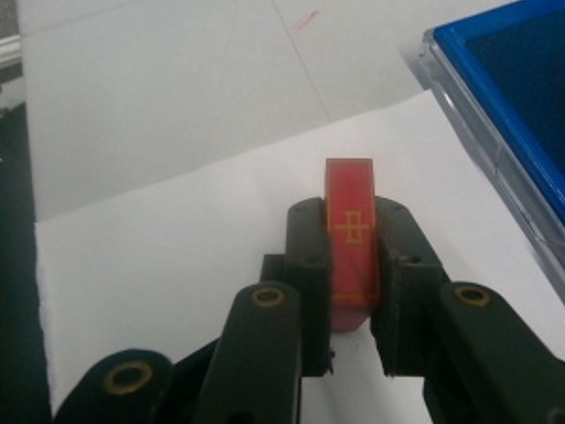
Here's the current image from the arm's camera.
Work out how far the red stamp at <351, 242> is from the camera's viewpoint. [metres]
0.088 m
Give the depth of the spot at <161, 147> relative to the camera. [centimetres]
15.2 cm
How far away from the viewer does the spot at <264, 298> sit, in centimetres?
7.3 cm
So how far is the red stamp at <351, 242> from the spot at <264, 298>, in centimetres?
2.5 cm
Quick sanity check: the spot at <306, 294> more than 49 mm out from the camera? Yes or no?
yes
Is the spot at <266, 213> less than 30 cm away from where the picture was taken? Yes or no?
yes
